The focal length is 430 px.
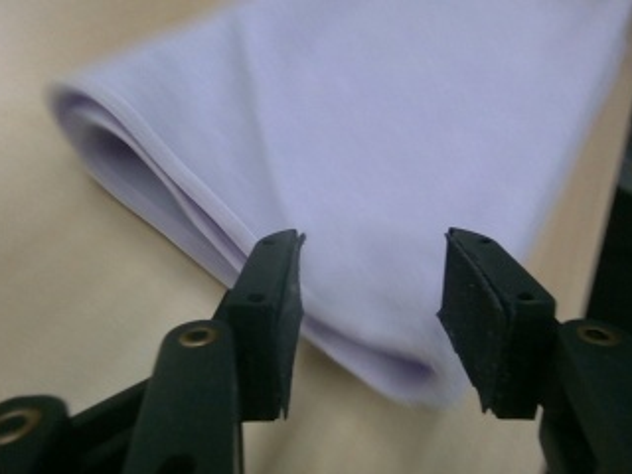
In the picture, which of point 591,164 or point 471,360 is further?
point 591,164

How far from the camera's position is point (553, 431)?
0.065m

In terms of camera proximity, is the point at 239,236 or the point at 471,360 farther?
the point at 239,236

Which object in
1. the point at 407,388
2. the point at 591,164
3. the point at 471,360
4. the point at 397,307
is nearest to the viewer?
the point at 471,360

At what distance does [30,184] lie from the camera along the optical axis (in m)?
0.166

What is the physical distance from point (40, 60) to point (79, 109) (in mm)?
82

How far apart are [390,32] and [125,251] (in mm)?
191

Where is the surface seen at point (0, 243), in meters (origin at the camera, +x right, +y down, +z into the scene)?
(-0.110, 0.002, 0.152)

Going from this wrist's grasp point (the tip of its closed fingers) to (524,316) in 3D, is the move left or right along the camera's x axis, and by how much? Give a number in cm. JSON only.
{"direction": "right", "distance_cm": 2.0}

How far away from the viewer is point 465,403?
158 mm

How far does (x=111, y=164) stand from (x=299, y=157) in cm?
7.4

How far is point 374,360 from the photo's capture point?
0.431 ft

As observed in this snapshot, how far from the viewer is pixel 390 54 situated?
9.36 inches

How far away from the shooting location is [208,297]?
158 mm

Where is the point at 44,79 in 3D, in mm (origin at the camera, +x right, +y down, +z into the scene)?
(-122, -71, 194)

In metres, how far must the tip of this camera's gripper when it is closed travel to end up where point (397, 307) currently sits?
0.045

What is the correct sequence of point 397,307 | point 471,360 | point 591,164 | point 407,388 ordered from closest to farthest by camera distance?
point 471,360, point 407,388, point 397,307, point 591,164

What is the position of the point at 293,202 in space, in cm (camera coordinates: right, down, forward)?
(-0.9, -1.4, 17.2)

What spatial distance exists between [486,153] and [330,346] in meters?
0.141

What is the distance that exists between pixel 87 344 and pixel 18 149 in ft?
0.292

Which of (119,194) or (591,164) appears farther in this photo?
(591,164)

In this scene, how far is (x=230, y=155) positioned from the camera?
170 mm

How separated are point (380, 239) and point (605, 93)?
23.8 cm

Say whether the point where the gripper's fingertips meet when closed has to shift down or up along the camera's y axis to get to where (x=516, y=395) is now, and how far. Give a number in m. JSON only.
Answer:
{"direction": "down", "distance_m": 0.021}

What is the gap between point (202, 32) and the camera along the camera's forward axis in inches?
7.48

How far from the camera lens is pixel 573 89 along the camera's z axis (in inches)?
10.51

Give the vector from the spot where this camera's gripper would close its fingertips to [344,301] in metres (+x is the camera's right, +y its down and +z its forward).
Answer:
(-0.005, 0.015, 0.034)
